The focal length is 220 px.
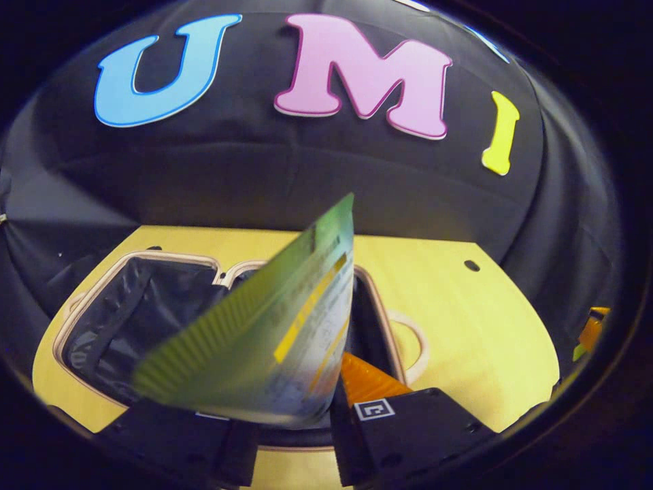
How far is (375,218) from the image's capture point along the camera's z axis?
0.56 m

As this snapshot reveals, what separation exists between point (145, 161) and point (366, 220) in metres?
0.56

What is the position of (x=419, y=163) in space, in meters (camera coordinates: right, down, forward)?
(0.217, -0.207, 0.433)

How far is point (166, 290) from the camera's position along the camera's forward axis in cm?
26.8

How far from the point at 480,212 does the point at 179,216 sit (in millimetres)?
880

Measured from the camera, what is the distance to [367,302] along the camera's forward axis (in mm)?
312

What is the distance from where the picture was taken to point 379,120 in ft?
1.17

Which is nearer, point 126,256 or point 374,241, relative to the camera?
point 126,256

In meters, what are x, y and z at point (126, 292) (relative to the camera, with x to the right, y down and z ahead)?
(-0.326, 0.089, 0.239)

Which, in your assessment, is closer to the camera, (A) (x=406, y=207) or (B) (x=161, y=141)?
(B) (x=161, y=141)

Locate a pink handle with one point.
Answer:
(409, 340)

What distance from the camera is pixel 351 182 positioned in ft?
1.53

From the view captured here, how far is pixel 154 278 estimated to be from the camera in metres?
0.28

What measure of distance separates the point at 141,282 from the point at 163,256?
75 mm

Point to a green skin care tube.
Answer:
(270, 333)

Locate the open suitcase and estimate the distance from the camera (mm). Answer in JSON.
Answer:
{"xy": [134, 313], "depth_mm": 212}

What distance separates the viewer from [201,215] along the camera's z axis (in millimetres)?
484

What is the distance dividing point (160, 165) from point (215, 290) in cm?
34.1

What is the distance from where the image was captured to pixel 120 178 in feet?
1.08

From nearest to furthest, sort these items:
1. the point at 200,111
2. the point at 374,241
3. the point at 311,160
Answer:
1. the point at 200,111
2. the point at 311,160
3. the point at 374,241
